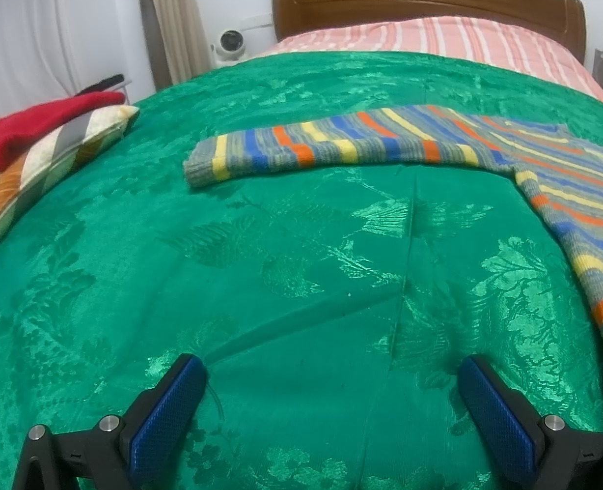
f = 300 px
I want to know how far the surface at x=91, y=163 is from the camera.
Seen from the camera, the surface at x=91, y=163 lies at a depth of 313 millimeters.
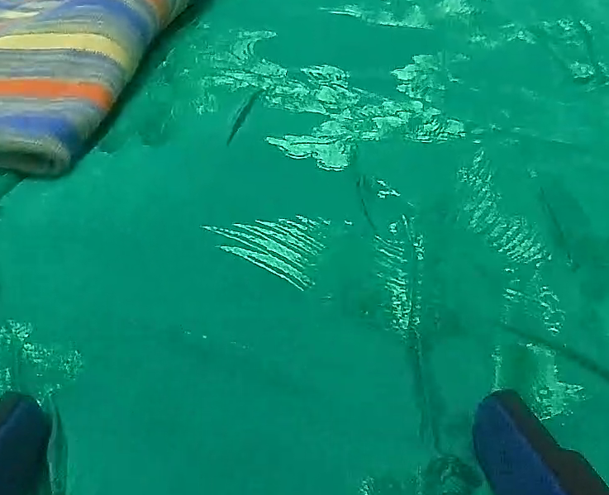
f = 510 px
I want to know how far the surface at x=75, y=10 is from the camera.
Seen from the camera, the surface at x=75, y=10 lies at a depth of 212 millimeters.
